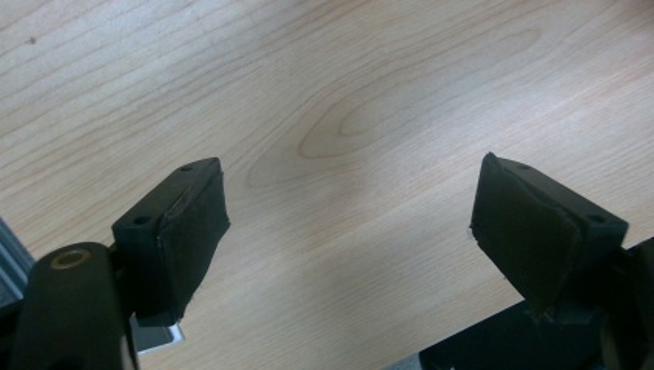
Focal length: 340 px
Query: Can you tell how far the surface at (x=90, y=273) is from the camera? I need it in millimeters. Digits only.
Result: 64
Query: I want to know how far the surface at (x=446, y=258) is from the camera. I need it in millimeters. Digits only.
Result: 179
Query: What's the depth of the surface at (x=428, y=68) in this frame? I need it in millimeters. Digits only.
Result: 159
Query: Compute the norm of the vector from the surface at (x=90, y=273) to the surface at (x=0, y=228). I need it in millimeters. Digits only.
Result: 164
